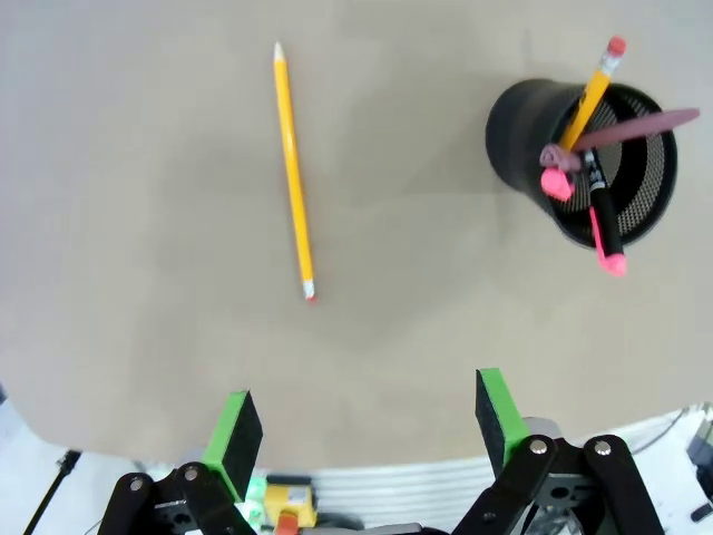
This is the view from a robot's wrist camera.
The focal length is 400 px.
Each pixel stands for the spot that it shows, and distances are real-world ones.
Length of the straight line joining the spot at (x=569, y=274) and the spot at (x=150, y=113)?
Approximately 33.9 centimeters

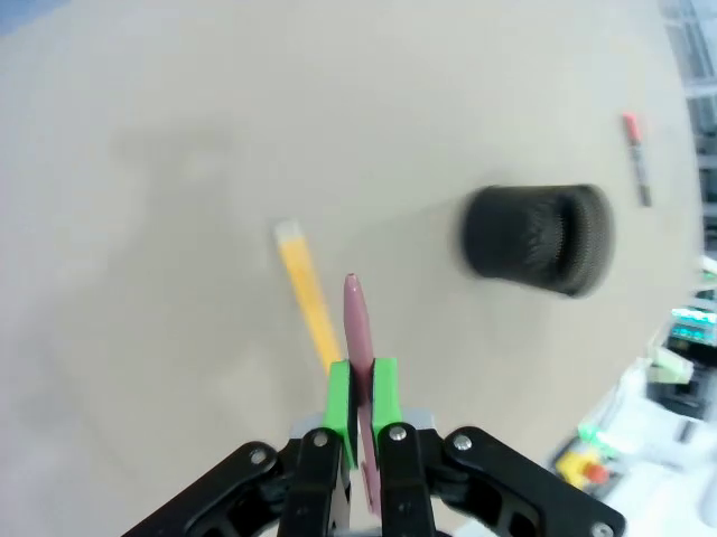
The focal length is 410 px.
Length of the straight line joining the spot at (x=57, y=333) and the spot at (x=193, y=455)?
Approximately 13.4 centimeters

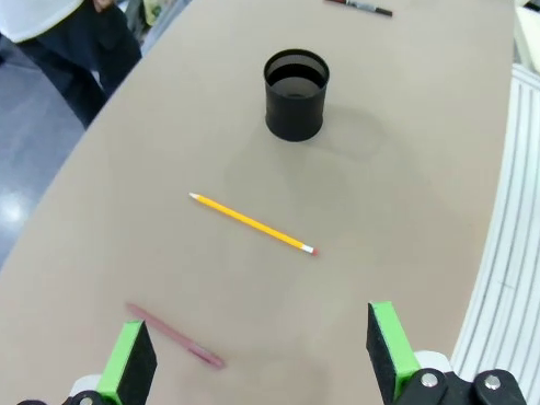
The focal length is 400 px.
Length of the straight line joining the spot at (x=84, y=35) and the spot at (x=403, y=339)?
Approximately 111.7 centimeters

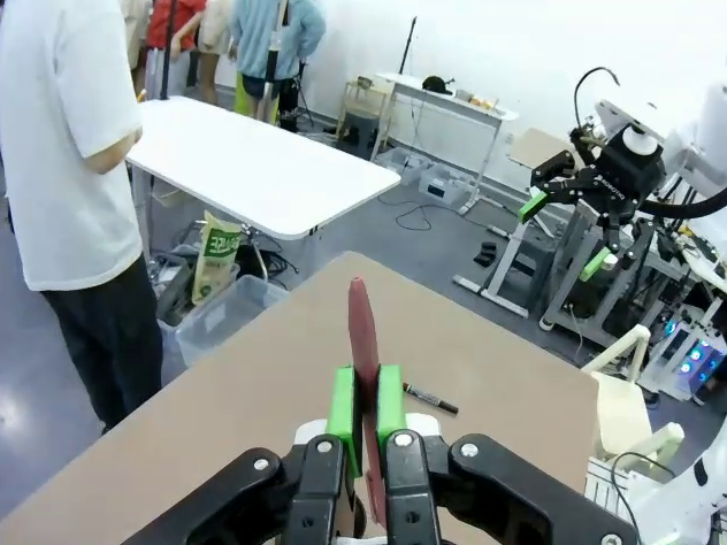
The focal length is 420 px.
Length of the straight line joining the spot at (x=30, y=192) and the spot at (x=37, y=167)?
Approximately 5.9 centimeters

